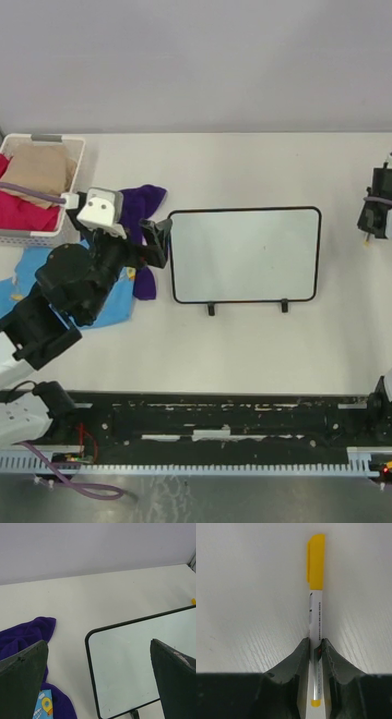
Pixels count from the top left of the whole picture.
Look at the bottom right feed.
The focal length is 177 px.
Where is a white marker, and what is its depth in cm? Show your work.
Pixel: (316, 584)
Edge pixels: (312, 706), (315, 534)
Apparent span = sqrt((315 - 312)^2 + (706 - 534)^2) = 172 px
Real span: about 14.2 cm
Depth = focal length * real span / apparent span = 177 * 14.2 / 172 = 14.6 cm
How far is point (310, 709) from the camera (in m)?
0.161
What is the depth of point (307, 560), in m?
0.140
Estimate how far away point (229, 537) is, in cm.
14.2
